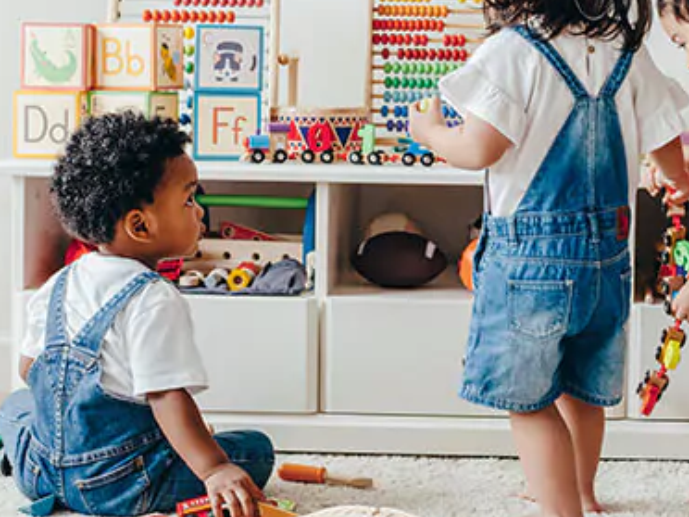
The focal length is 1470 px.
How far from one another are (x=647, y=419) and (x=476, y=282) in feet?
2.00

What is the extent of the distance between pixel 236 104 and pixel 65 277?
23.2 inches

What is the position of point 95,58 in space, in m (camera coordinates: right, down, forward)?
(-0.42, -0.34, 2.59)

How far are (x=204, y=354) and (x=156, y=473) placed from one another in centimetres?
44

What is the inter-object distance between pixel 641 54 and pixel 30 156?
1131 mm

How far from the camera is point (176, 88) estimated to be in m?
2.65

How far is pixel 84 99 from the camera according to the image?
2.56m

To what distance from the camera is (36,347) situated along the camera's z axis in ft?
6.99

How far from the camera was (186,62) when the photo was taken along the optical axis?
9.06ft

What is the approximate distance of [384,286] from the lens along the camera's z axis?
2.52 meters

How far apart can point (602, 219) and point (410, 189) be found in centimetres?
100

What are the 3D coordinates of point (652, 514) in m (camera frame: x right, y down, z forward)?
(0.44, 0.37, 2.07)

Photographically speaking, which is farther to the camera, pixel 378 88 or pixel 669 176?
pixel 378 88

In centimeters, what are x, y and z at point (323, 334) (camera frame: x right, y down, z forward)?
(-3, 13, 247)

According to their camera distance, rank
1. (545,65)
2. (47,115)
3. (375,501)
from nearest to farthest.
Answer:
(545,65)
(375,501)
(47,115)

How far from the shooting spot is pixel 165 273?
252 centimetres

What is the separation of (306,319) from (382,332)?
126 millimetres

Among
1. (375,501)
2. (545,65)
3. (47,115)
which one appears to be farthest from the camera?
(47,115)

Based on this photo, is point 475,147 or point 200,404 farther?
point 200,404

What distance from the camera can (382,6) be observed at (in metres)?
2.63

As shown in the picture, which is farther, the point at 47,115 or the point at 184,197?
the point at 47,115

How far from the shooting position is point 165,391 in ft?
6.56

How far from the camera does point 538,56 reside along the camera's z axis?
182 centimetres
